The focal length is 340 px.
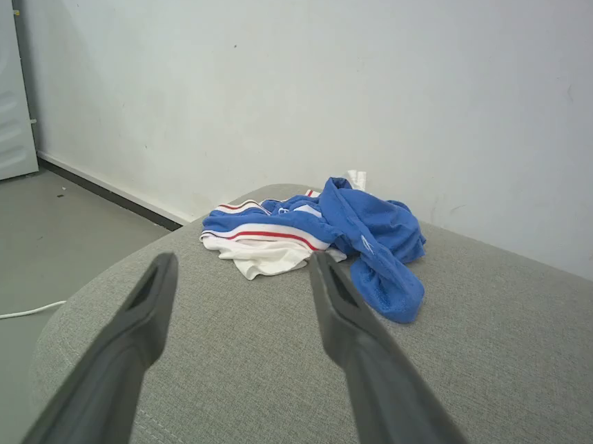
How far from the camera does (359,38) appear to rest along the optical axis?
2.166 ft

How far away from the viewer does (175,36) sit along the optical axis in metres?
0.837

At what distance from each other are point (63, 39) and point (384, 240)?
49.75 inches

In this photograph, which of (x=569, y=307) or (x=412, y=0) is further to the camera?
(x=412, y=0)

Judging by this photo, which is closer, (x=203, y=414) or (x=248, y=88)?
(x=203, y=414)

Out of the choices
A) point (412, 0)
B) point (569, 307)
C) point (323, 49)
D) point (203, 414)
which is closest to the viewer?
point (203, 414)

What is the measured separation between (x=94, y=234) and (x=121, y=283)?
874 millimetres

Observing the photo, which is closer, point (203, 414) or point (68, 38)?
point (203, 414)

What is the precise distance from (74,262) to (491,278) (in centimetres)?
101.7

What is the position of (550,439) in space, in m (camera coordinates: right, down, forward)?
(0.180, 0.155, 0.257)

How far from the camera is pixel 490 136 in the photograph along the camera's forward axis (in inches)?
24.85

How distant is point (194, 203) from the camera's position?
1.042 metres

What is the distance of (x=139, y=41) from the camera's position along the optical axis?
0.894m

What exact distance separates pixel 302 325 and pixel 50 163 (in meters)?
1.579

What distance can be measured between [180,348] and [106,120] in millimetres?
1074

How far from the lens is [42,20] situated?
105.0 centimetres

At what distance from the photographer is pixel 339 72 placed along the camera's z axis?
27.54 inches

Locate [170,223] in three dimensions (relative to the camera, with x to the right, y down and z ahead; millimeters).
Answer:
(-439, 5, 1146)

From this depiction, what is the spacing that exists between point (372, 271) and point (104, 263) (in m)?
0.876

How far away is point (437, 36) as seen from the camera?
607mm

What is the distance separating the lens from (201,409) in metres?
0.249

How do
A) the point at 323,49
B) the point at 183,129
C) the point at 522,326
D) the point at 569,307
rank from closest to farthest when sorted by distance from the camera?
the point at 522,326 → the point at 569,307 → the point at 323,49 → the point at 183,129

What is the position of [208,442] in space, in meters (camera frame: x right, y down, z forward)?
(-0.061, 0.154, 0.233)
